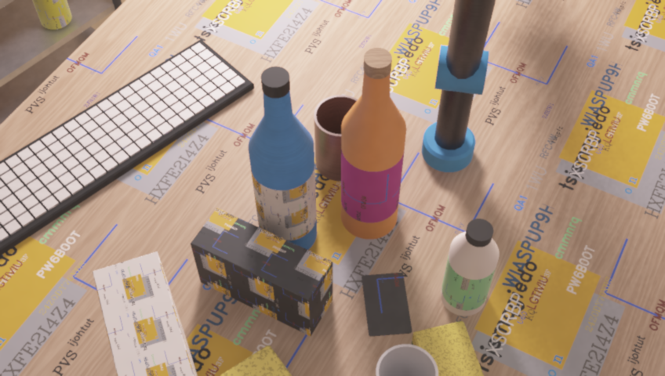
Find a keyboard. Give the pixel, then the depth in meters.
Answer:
[112, 139], 1.196 meters

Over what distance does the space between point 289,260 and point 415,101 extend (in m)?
0.386

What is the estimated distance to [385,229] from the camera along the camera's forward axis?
43.50 inches

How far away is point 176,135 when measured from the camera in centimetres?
120.5

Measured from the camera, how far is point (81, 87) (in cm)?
127.3

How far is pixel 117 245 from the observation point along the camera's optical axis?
1109mm

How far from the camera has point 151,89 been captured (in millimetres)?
1249

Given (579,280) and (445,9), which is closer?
(579,280)

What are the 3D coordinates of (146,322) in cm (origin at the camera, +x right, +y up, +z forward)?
(-18.2, -13.1, 82.0)

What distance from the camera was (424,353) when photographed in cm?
91.3

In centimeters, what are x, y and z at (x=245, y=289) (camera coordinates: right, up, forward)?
(-10.6, -12.3, 102.1)

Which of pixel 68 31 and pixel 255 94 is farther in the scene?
pixel 68 31

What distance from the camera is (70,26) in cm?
197.9

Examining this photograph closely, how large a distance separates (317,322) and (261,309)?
71mm

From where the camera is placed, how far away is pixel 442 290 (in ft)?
3.425

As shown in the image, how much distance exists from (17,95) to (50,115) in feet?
3.090

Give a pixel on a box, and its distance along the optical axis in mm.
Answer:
(263,271), 975 mm

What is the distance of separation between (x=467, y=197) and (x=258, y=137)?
349mm

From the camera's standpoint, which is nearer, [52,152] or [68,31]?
[52,152]
